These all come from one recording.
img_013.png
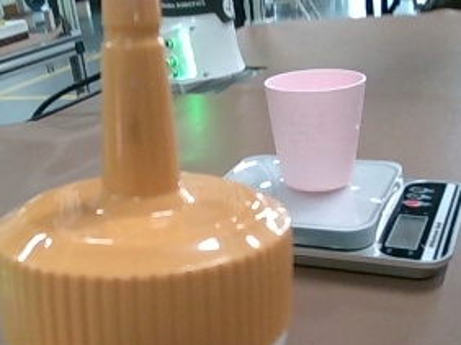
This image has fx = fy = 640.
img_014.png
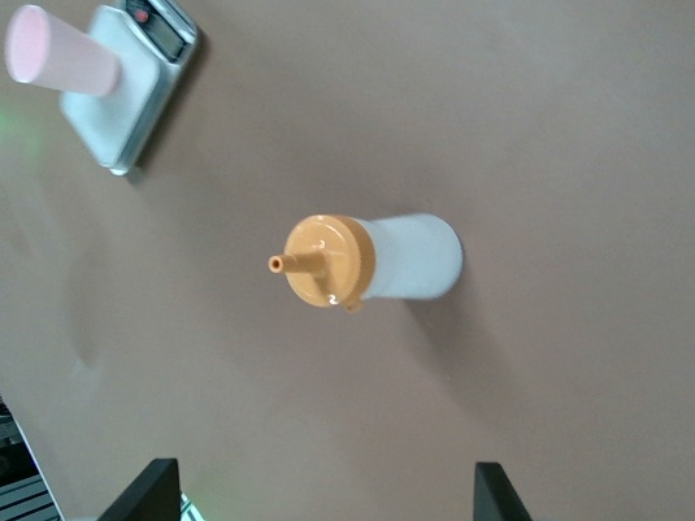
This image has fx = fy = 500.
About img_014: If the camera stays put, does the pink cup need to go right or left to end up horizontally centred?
Right.

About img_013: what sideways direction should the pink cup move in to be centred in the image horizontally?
Left.

